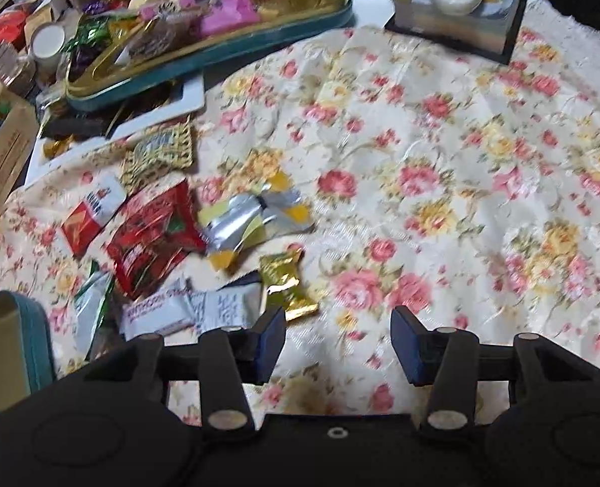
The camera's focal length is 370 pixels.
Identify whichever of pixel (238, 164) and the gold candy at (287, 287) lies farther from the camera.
pixel (238, 164)
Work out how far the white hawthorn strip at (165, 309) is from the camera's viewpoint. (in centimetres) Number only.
23.1
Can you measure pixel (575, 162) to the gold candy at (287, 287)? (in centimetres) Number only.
22.9
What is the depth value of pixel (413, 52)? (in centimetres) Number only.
28.8
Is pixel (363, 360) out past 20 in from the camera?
no
